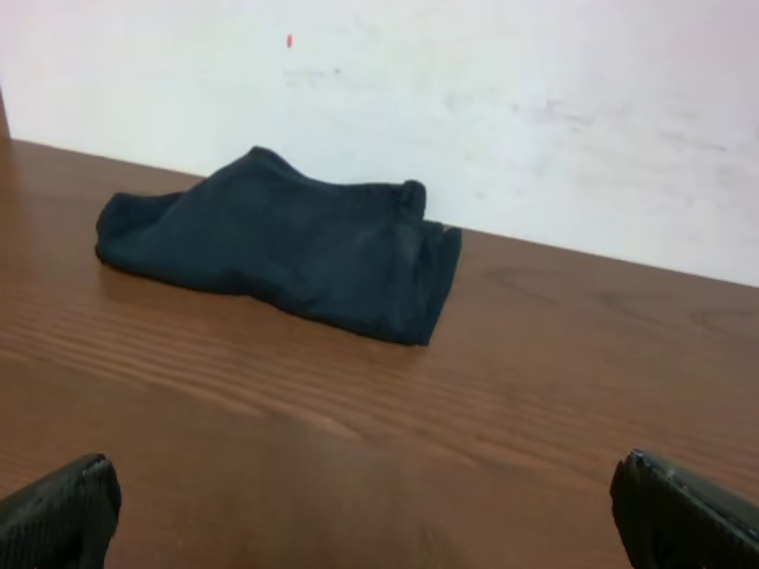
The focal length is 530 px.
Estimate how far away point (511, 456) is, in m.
0.328
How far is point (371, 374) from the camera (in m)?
0.376
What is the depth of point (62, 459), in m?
0.283
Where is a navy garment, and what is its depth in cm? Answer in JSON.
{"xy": [329, 249], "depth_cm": 44.3}
